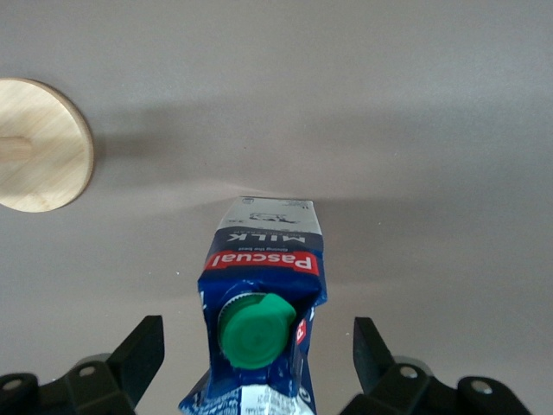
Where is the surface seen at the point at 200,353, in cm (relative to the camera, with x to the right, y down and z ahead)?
(-8.7, 15.6, 36.6)

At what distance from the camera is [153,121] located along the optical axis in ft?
1.003

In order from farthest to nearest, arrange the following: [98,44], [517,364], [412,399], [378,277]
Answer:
[517,364], [378,277], [98,44], [412,399]

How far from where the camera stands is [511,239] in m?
0.332

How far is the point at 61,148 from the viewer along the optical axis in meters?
0.301

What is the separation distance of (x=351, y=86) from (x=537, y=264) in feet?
0.861

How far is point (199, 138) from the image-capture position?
0.309m

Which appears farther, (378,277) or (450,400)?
(378,277)

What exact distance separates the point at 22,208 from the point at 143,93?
0.529 ft

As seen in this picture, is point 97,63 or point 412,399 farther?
point 97,63

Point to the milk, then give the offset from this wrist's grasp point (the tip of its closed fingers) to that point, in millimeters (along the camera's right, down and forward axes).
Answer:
[263, 323], offset (4, -16, -27)

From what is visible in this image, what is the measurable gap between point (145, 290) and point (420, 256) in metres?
0.284

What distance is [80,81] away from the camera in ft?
0.975

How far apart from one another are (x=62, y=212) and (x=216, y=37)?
22.3 centimetres

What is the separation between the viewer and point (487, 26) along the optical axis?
0.934 ft

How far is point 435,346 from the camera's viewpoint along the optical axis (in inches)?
14.29

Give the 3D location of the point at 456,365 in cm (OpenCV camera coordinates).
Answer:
(19.7, 17.1, 36.9)

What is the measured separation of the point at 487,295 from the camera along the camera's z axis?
34.7 centimetres
